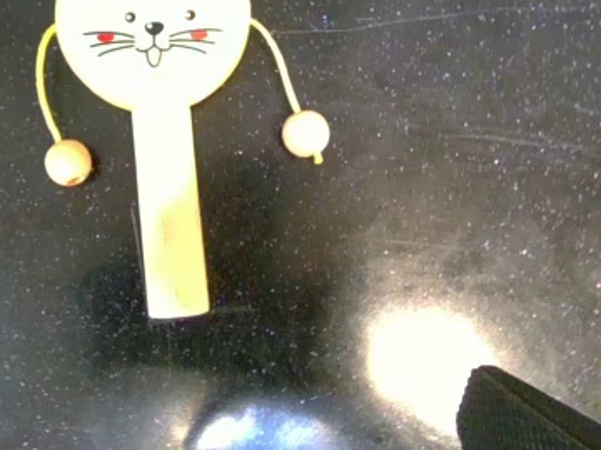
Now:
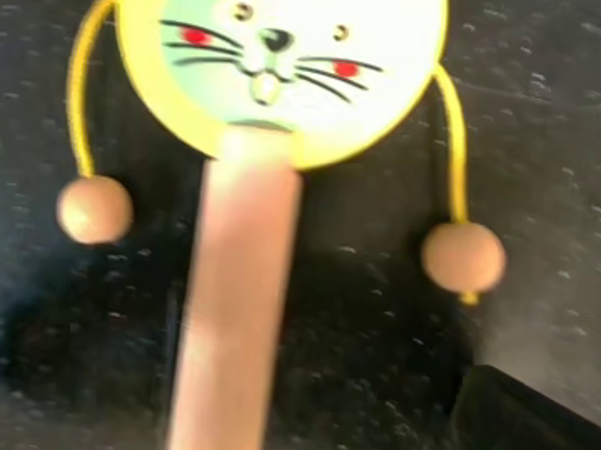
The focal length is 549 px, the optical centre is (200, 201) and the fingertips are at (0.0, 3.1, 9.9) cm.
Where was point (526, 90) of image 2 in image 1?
[319, 26]
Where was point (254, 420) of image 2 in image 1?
[197, 267]
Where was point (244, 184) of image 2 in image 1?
[151, 113]
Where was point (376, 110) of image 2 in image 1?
[224, 56]
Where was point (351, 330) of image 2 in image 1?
[255, 206]
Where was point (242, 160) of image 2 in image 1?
[149, 105]
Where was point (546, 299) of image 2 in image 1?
[373, 153]
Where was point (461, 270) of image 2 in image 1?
[305, 140]
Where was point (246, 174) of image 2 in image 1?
[153, 112]
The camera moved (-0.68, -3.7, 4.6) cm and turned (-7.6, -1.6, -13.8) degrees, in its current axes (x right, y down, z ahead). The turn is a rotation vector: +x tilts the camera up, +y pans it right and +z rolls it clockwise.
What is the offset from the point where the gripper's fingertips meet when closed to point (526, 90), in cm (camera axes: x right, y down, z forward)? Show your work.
Same point in image 1: (319, 26)
Lens distortion: small
Corrected for the turn = (319, 26) rotated by (7.6, 1.6, 13.8) degrees = (391, -21)
Parallax in x = 391 - 526 = -135 px
Pixels from centre = 391 - 200 = 191 px
Depth = (focal length * move right - pixels from centre * move ahead) / parallax = (549 * (-0.68) - 191 * 4.6) / (-135) = (-373.32 - 878.6) / (-135) = -1251.92 / (-135) = 9.3 cm
Right of the camera = (x - centre x) * depth / focal length = (526 - 200) * 9.3 / 549 = 5.5 cm
Down from the camera = (y - centre y) * depth / focal length = (90 - 201) * 9.3 / 549 = -1.9 cm
Offset = (right, down, depth) - fingertips = (5.5, -1.9, 9.3) - (0.0, 3.1, 9.9) = (5.5, -5.0, -0.6) cm
Between the fingers? no
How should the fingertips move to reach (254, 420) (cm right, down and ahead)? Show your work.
Same point in image 1: (197, 267)
Lens distortion: small
Corrected for the turn = (197, 267) rotated by (7.6, 1.6, 13.8) degrees = (205, 194)
Parallax in y = 194 - 420 = -226 px
Pixels from centre = 194 - 201 = -7 px
Depth = (focal length * move down - pixels from centre * move ahead) / parallax = (549 * (-3.7) - (-7) * 4.6) / (-226) = (-2031.3 - (-32.2)) / (-226) = -1999.1 / (-226) = 8.8 cm
Right of the camera = (x - centre x) * depth / focal length = (254 - 200) * 8.8 / 549 = 0.9 cm
Down from the camera = (y - centre y) * depth / focal length = (420 - 201) * 8.8 / 549 = 3.5 cm
Offset = (right, down, depth) - fingertips = (0.9, 3.5, 8.8) - (0.0, 3.1, 9.9) = (0.9, 0.4, -1.1) cm
Between the fingers? yes
